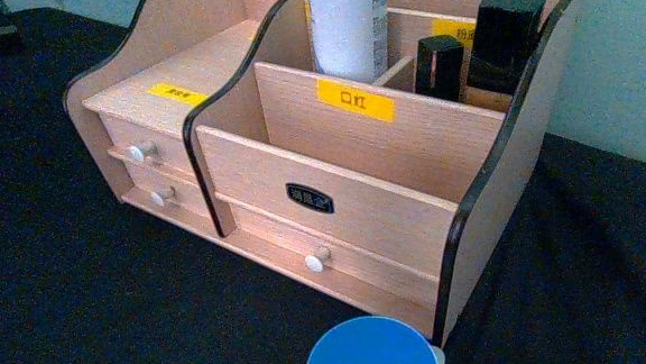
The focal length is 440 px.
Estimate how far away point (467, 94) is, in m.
0.237
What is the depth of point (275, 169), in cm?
23.8
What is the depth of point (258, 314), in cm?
27.0
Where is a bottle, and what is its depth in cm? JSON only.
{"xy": [350, 37], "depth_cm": 24.3}
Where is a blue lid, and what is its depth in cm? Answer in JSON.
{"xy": [360, 354], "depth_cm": 16.8}
